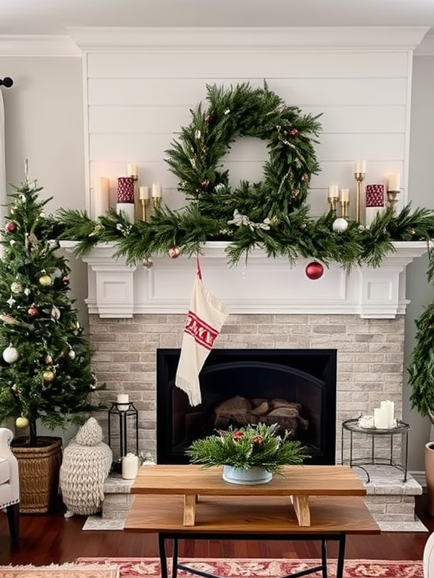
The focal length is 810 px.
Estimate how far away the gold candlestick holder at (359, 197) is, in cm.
480.1
